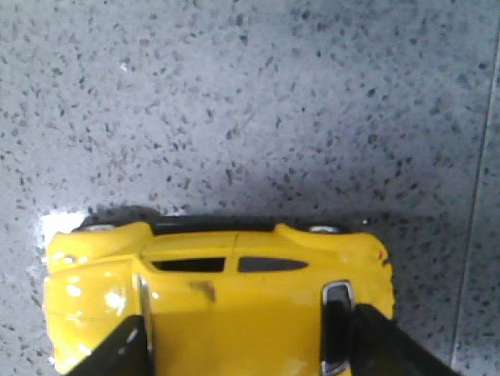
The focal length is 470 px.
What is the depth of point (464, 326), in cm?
15.4
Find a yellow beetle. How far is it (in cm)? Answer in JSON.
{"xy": [244, 309], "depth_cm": 11.5}
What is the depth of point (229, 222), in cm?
15.2
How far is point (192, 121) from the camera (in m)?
0.147
